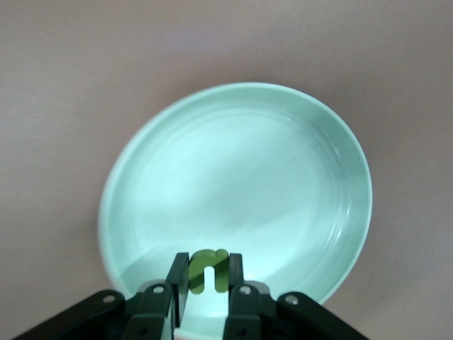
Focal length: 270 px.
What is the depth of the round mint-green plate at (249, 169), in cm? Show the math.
True size ≈ 19.2 cm
Edges: (105, 187), (371, 195)
Size in pixels = √((371 - 105)² + (195 - 187)²) = 266 px
Depth = focal length × true size / size in pixels = 270 × 19.2 / 266 = 19.5 cm
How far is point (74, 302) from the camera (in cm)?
21.2
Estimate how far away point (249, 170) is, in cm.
20.7
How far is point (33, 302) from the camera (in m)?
0.206
